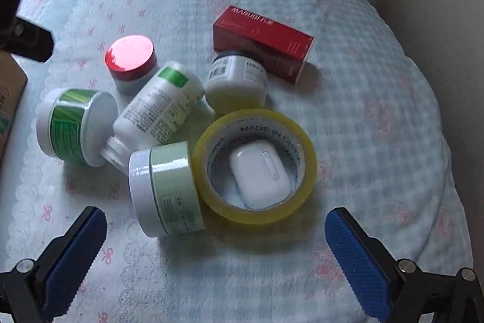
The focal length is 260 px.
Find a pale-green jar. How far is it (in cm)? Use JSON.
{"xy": [167, 190], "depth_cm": 16.0}
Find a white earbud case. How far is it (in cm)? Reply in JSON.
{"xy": [258, 173], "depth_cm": 20.8}
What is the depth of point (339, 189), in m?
0.21
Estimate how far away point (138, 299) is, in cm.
17.4
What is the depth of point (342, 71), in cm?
26.9
